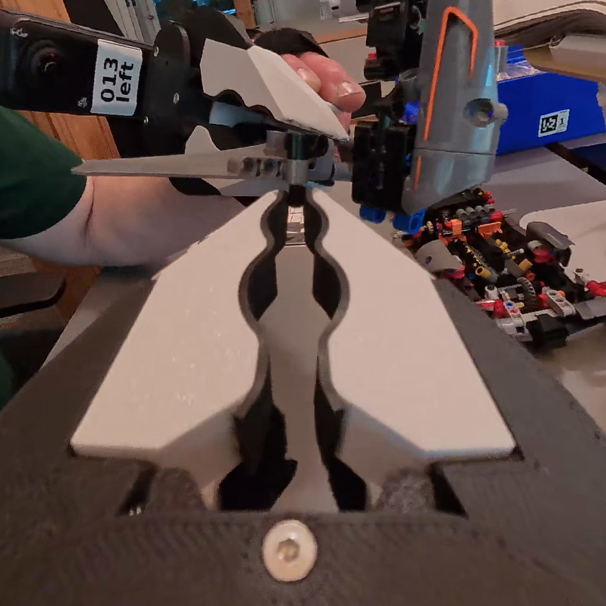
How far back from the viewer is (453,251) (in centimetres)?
39.4

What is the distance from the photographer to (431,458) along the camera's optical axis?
0.219 feet

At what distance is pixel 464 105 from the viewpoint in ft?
0.424

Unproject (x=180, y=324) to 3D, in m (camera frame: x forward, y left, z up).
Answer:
(0.084, 0.023, -0.003)

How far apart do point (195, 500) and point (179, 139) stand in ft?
0.716

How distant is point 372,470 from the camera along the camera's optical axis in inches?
3.06

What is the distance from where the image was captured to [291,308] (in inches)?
16.34

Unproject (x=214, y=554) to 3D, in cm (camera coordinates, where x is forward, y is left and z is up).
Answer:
(5.3, 1.0, -2.6)

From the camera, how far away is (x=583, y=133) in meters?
0.602

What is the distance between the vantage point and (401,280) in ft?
0.313

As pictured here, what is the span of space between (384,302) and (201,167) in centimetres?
9.2

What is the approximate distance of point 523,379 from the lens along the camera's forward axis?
0.077 metres

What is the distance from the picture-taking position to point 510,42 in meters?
0.390

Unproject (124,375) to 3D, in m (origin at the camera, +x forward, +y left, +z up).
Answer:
(0.076, 0.029, -0.011)
